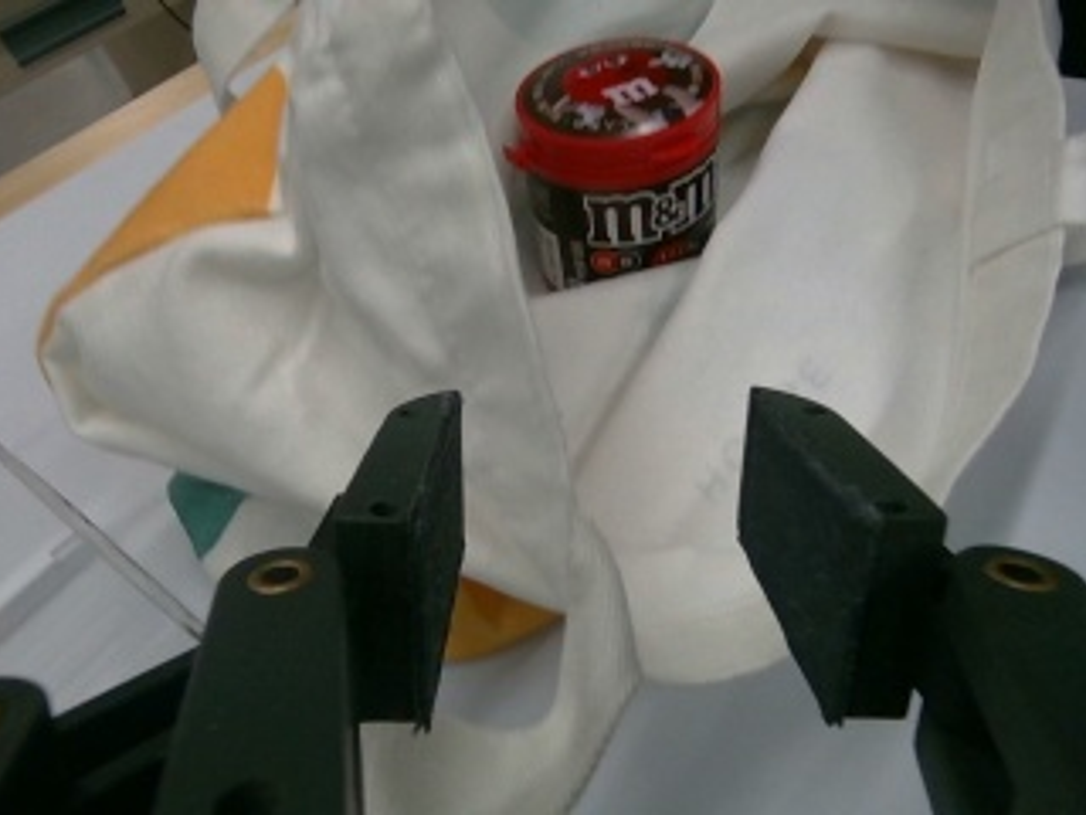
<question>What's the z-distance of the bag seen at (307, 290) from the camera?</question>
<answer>It's 0.178 m away.</answer>
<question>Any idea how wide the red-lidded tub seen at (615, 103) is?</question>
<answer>Somewhere near 0.058 m.</answer>
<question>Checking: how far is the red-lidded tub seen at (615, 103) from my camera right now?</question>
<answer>It's about 0.217 m away.</answer>
